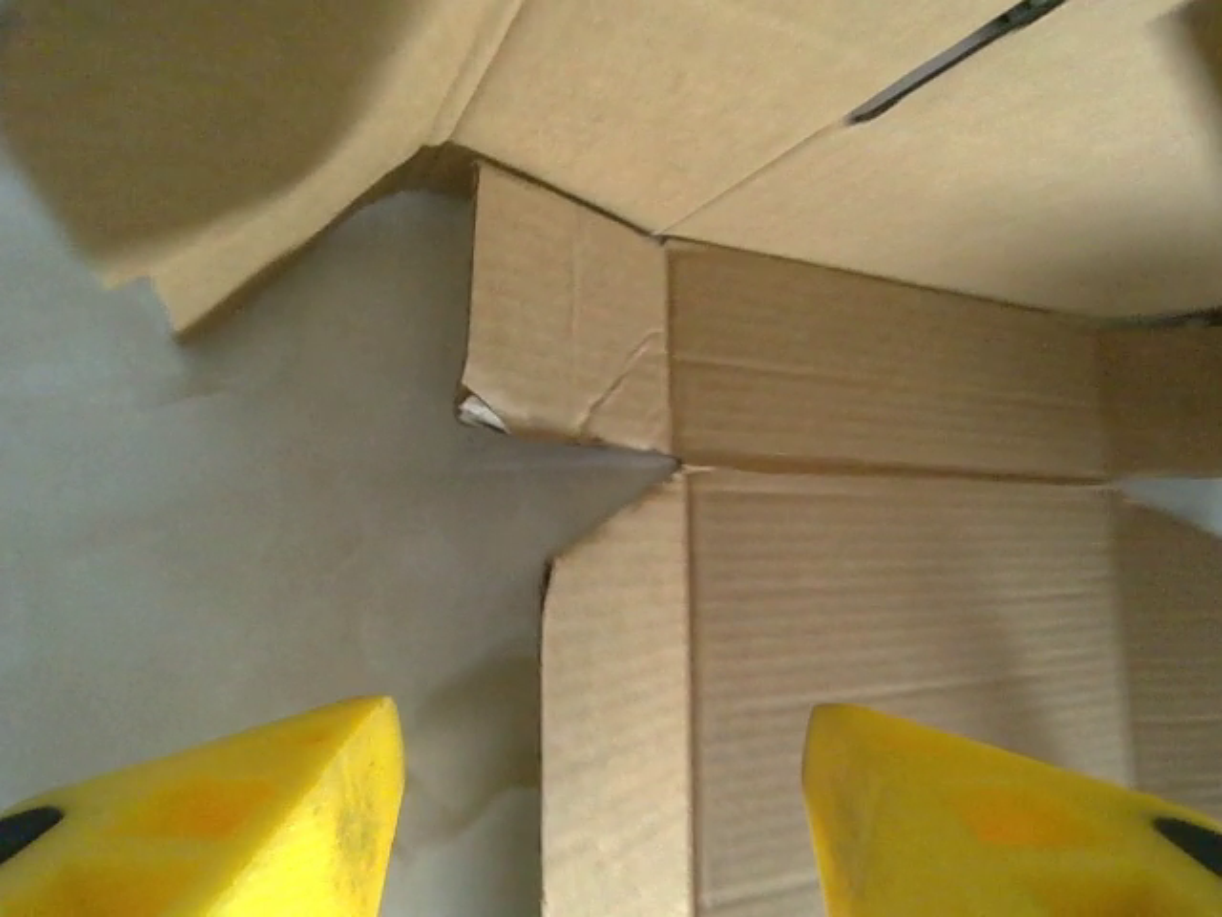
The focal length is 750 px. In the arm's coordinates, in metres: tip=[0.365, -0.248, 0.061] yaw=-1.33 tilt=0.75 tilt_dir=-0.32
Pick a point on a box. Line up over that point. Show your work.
Box: at (718, 262)
Spot straight below the gripper: (487, 691)
Gap right in the picture ≈ 0.049 m
Gap up in the picture ≈ 0.091 m
Picture right, in the arm's axes = (cos(yaw), sin(yaw)) = (cos(-1.33), sin(-1.33)) = (0.238, -0.971)
Picture up, in the arm's axes = (-sin(yaw), cos(yaw)) = (0.971, 0.238)
Move = gap right × picture right + gap up × picture up = 0.049 × (0.238, -0.971) + 0.091 × (0.971, 0.238) = (0.100, -0.026) m
Goal = tip + move = (0.365, -0.248) + (0.100, -0.026) = (0.465, -0.274) m
Length of the move = √(0.100² + (-0.026)²) = 0.103 m
Lined up already (within 0.02 m)? 0.103 ≥ 0.02, so no
